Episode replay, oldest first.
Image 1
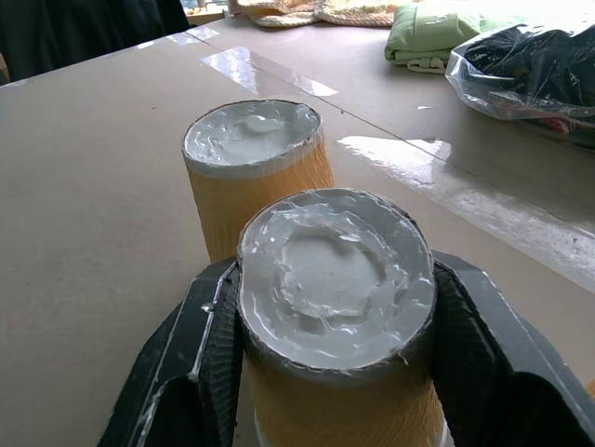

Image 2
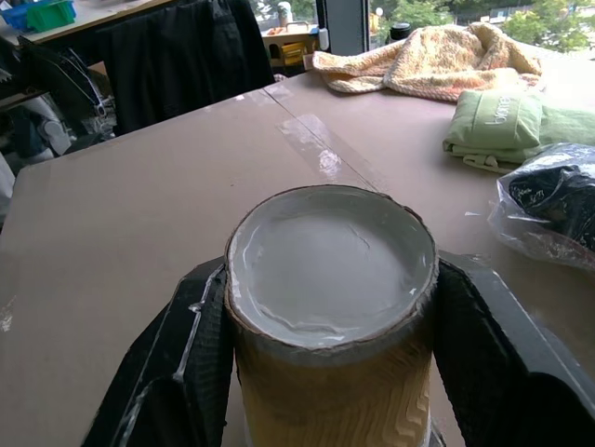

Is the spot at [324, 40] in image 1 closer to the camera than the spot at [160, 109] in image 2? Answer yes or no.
yes
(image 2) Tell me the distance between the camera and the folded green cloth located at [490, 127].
35.4 centimetres
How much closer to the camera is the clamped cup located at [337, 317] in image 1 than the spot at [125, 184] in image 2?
37.6 centimetres
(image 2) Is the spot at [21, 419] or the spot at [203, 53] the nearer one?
the spot at [21, 419]
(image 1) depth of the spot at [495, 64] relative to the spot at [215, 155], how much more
10.5 centimetres
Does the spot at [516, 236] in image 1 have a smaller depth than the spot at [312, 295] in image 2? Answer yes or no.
no
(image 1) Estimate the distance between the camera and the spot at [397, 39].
34.7 centimetres
